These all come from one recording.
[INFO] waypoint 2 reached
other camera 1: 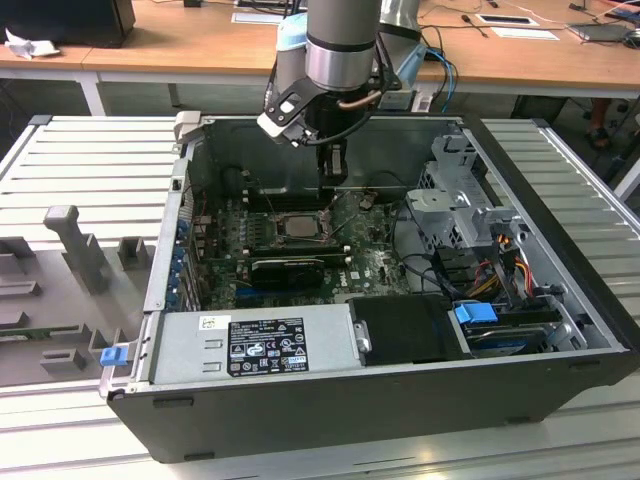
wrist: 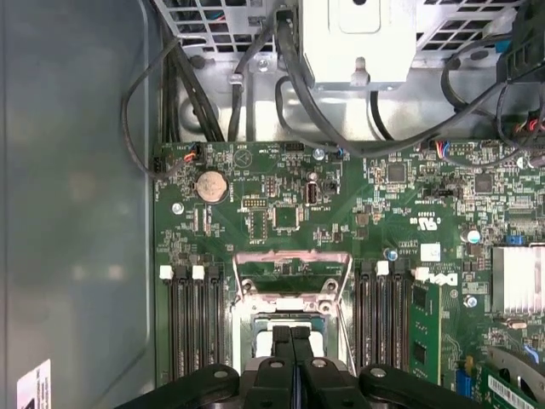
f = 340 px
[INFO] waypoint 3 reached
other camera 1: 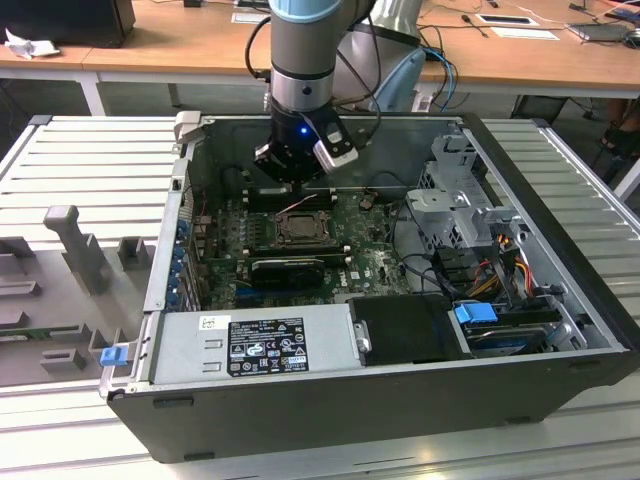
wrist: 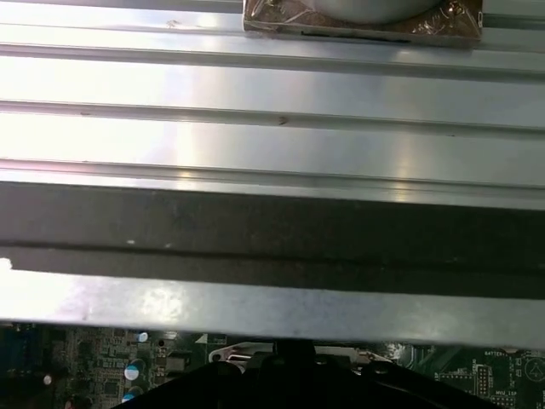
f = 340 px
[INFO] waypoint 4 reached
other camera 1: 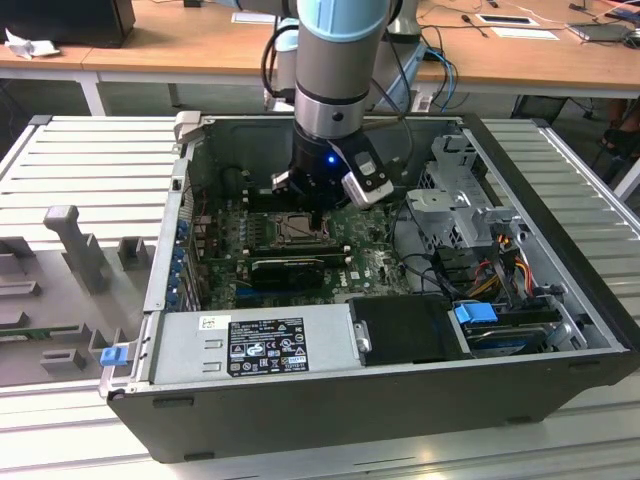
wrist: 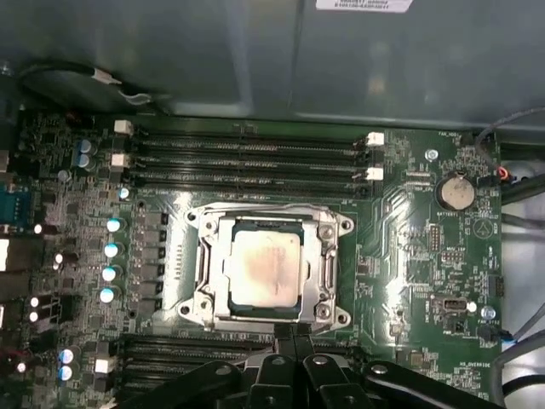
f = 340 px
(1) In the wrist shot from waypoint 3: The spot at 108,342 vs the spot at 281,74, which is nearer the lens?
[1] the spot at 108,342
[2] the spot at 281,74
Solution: 1
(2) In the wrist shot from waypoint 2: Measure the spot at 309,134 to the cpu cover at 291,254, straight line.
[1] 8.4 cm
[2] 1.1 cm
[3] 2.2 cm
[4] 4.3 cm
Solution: 1
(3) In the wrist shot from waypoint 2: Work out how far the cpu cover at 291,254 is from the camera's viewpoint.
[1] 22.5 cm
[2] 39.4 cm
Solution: 1
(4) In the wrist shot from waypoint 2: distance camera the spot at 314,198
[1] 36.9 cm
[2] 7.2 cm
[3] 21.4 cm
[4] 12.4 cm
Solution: 3
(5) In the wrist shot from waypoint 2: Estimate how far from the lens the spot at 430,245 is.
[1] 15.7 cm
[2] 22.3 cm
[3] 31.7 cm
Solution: 2
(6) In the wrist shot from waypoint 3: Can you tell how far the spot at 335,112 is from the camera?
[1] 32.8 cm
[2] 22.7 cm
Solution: 2
